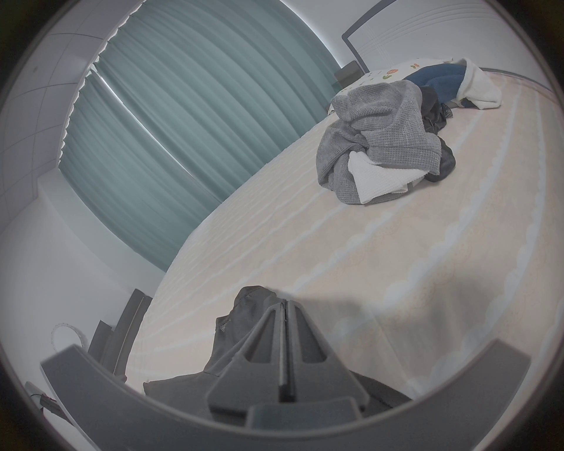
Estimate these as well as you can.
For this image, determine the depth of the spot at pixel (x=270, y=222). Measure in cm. about 35.6 cm
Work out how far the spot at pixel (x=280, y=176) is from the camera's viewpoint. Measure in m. about 0.571 m
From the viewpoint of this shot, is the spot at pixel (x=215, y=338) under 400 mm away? yes
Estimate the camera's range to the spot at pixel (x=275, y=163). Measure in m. about 0.843 m
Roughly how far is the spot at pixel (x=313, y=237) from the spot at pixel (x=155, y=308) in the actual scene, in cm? about 84.6 cm
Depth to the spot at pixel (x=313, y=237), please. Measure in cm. about 23.0 cm
